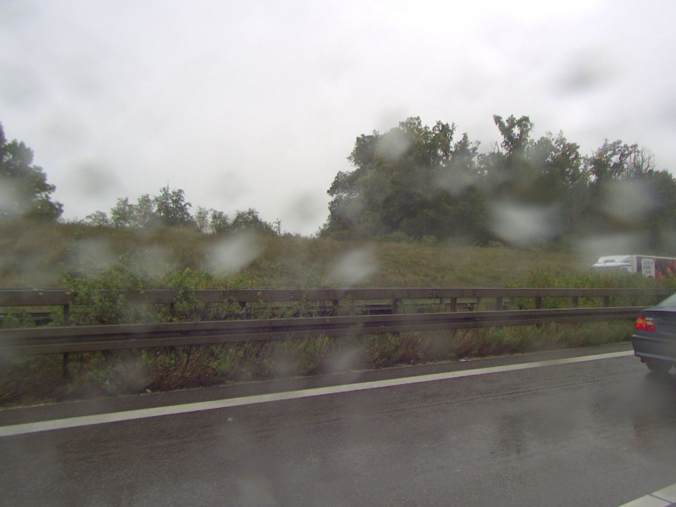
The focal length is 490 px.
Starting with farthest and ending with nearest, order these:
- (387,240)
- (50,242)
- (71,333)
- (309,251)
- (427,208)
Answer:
(427,208), (387,240), (309,251), (50,242), (71,333)

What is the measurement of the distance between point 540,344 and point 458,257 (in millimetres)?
39303

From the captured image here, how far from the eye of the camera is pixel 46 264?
27605 millimetres

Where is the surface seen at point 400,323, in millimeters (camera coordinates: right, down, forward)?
(1089, 1171, 8390)

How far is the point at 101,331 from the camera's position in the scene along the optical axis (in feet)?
19.6

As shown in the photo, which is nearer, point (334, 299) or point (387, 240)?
point (334, 299)

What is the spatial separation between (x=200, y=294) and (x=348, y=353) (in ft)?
8.39

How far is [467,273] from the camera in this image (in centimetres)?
4438

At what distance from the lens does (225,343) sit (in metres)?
6.90

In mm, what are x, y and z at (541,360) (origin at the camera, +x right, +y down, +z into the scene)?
(3483, 1766, 8325)

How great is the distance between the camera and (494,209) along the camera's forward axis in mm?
70389

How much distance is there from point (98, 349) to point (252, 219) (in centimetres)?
5754

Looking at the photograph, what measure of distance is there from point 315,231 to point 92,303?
40977 millimetres

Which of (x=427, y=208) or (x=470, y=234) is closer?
(x=427, y=208)

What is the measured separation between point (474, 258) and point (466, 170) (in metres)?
22.8

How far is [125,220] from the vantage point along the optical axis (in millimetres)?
36344

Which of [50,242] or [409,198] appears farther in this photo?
[409,198]

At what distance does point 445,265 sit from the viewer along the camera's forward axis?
46201 mm

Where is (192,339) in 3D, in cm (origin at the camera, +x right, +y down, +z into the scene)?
(-195, 111, 645)

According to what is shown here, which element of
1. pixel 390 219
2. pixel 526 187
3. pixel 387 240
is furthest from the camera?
pixel 526 187

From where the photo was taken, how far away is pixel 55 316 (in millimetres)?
6787

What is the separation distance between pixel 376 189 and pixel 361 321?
65897 millimetres

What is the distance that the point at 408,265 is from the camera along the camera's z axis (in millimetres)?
43090
